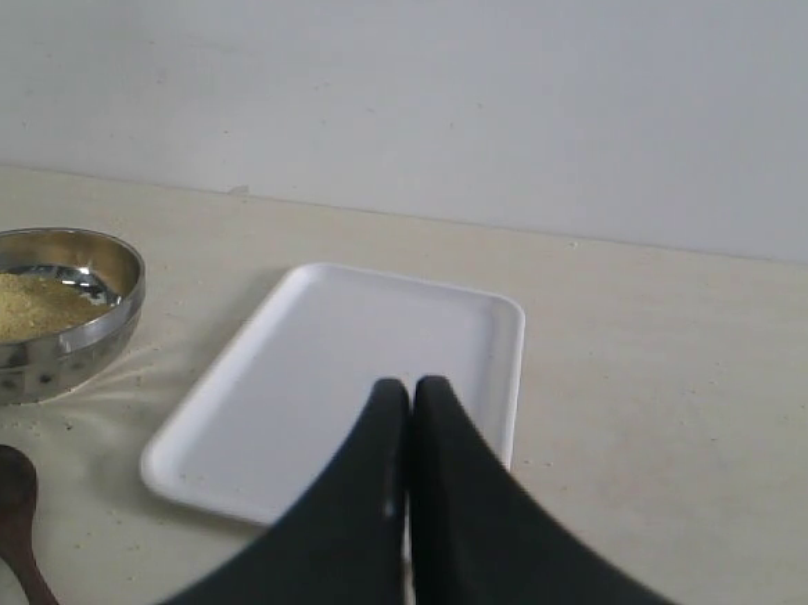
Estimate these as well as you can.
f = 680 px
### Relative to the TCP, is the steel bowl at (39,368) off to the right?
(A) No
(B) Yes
A

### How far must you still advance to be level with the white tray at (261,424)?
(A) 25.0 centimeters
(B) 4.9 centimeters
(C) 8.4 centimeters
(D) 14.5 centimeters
A

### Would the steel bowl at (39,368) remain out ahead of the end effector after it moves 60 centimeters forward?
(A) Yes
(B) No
B

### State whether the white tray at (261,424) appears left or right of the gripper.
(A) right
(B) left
B

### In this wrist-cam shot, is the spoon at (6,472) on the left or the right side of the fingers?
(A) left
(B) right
A

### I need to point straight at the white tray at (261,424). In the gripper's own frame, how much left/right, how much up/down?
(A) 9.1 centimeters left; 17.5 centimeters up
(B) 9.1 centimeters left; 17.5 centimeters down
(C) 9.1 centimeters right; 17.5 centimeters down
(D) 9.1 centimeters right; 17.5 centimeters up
B

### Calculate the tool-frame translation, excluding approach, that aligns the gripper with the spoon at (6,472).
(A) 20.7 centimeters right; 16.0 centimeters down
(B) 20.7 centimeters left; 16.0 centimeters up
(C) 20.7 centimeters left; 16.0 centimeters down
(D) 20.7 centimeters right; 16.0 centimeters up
C

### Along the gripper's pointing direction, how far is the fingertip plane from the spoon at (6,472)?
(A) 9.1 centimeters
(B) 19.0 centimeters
B

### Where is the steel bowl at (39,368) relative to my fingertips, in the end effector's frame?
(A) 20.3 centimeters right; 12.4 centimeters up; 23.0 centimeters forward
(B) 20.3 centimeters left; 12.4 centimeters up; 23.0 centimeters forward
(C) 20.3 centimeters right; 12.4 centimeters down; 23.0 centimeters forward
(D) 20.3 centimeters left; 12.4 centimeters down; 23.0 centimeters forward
D

